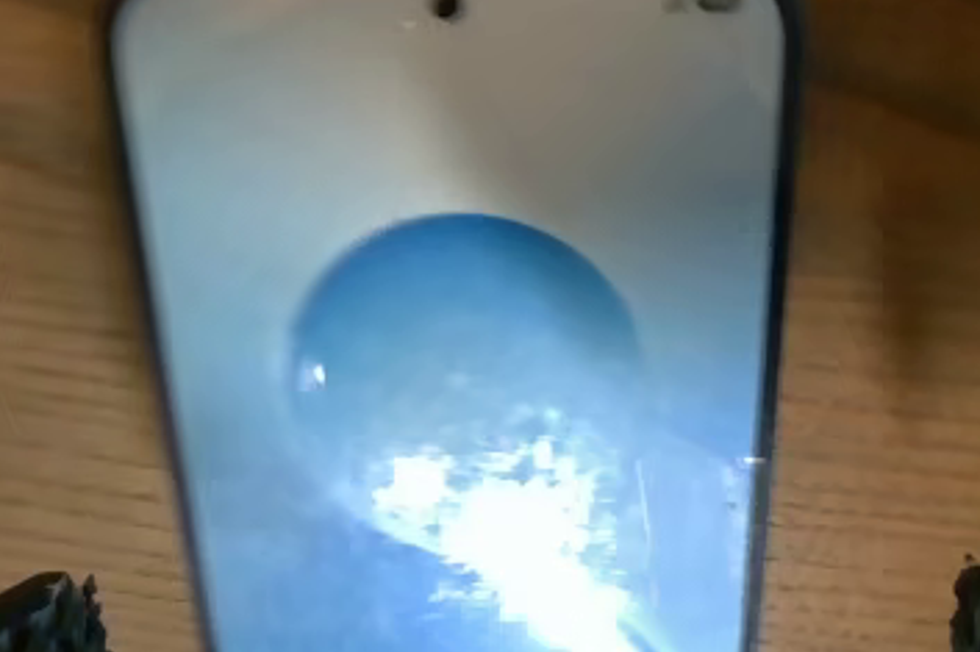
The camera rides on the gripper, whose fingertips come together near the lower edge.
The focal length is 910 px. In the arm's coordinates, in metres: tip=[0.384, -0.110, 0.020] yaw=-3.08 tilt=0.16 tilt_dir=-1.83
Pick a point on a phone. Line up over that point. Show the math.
Phone: pixel (459, 342)
Where the gripper would land: (518, 512)
Offset right in the picture ≈ -0.008 m
Offset up in the picture ≈ 0.025 m
Picture right, in the arm's axes = (cos(yaw), sin(yaw)) = (cos(-3.08), sin(-3.08)) = (-0.998, -0.062)
Picture up, in the arm's axes = (-sin(yaw), cos(yaw)) = (0.062, -0.998)
Move = offset right × picture right + offset up × picture up = -0.008 × (-0.998, -0.062) + 0.025 × (0.062, -0.998) = (0.010, -0.024) m
New position = tip + move = (0.384, -0.110) + (0.010, -0.024) = (0.394, -0.134) m
Distance to move = √(0.010² + (-0.024)²) = 0.026 m
Lined up already (within 0.02 m)? 0.026 ≥ 0.02, so no
